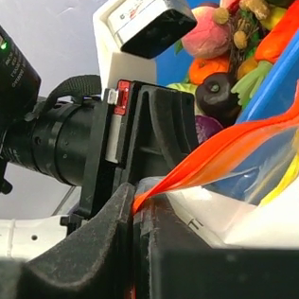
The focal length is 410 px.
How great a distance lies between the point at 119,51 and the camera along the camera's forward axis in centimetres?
25.0

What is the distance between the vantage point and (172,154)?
0.241 meters

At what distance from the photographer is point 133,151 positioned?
0.242m

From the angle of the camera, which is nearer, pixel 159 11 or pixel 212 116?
pixel 159 11

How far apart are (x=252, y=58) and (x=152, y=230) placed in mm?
436

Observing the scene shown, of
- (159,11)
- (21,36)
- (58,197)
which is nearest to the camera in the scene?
(159,11)

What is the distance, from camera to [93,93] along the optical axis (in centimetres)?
27.8

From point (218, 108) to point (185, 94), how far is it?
25.3 centimetres

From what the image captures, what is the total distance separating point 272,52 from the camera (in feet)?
1.451

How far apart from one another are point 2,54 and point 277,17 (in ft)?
1.227

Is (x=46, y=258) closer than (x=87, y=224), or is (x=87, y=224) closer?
(x=46, y=258)

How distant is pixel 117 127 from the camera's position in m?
0.244

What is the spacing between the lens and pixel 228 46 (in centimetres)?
55.0

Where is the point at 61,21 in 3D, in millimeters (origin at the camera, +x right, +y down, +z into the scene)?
(-147, -214, 683)

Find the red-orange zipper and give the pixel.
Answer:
(240, 140)

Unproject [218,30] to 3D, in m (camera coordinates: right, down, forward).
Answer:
(0.091, -0.157, 0.538)

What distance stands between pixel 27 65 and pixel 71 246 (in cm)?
19.6

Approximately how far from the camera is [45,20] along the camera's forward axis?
67.3 cm
